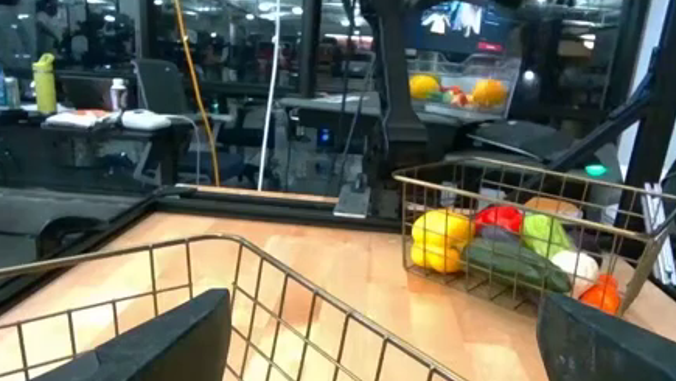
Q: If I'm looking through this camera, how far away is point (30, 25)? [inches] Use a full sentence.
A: The distance from the camera to point (30, 25) is 126.4 inches.
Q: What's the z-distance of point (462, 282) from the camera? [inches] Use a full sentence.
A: The camera is separated from point (462, 282) by 24.3 inches.
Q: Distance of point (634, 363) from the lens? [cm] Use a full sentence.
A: Seen from the camera, point (634, 363) lies at a depth of 7.5 centimetres.
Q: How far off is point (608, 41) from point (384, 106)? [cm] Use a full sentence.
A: The 3D distance between point (384, 106) and point (608, 41) comes to 329.9 centimetres.
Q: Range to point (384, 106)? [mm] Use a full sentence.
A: The depth of point (384, 106) is 765 millimetres.
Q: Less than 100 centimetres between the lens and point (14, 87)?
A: No.
